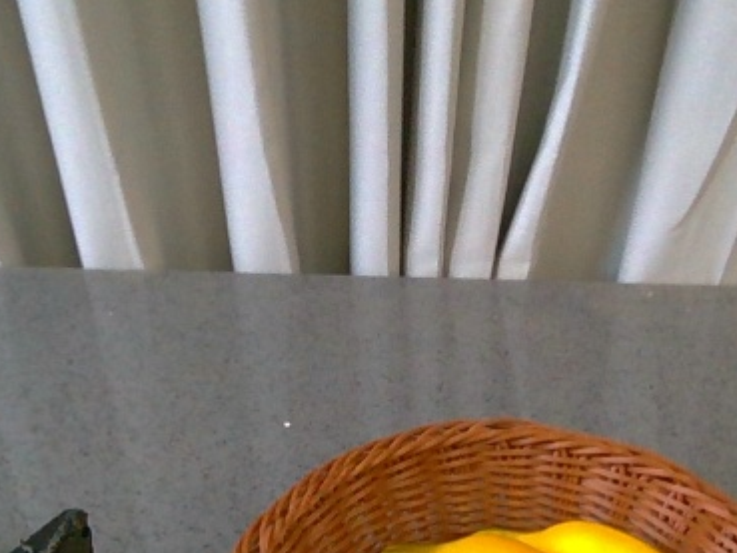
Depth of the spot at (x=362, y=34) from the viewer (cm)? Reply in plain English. From the lens, the spot at (x=362, y=34) is about 58.3 cm away.
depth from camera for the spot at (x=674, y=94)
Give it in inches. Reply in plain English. Seen from the camera, the spot at (x=674, y=94) lies at a depth of 22.8 in.
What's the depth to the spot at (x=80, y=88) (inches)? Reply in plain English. The spot at (x=80, y=88) is at a depth of 24.1 in.
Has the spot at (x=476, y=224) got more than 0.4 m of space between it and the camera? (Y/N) Y
